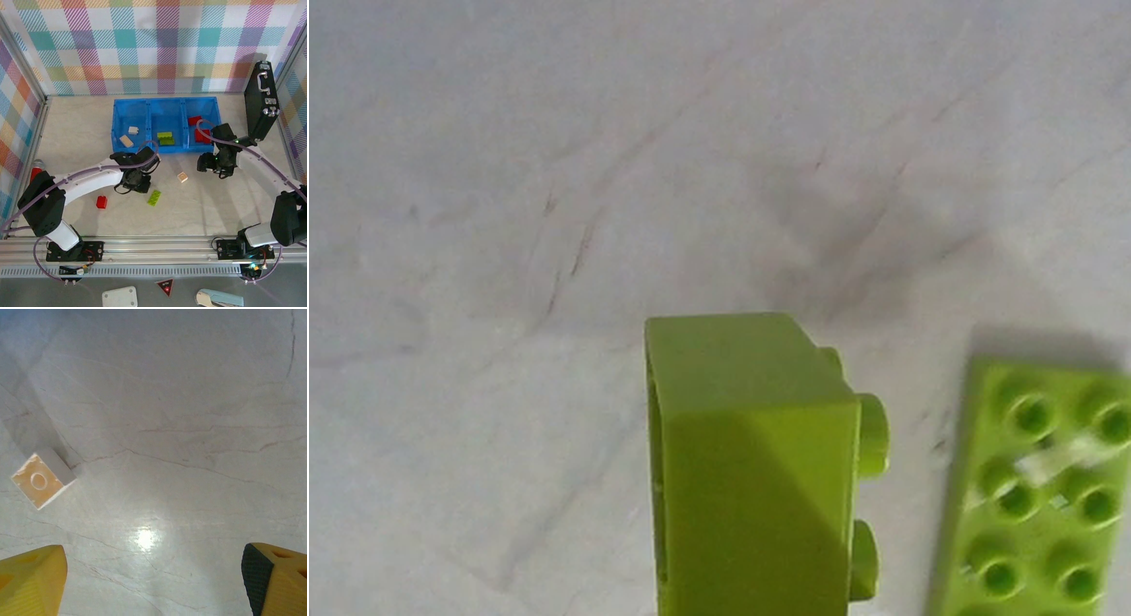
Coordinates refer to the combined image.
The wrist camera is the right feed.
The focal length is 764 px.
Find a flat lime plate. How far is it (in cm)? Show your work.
Pixel: (1039, 513)
Endpoints: (948, 500), (1119, 532)
Span in pixels = sqrt((1119 - 948)^2 + (532 - 500)^2) = 174 px
True span ≈ 3.3 cm
Depth = focal length * true span / span in pixels = 764 * 3.3 / 174 = 14.5 cm
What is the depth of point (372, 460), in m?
0.149
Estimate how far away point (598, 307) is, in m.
0.144
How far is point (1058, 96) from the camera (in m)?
0.138
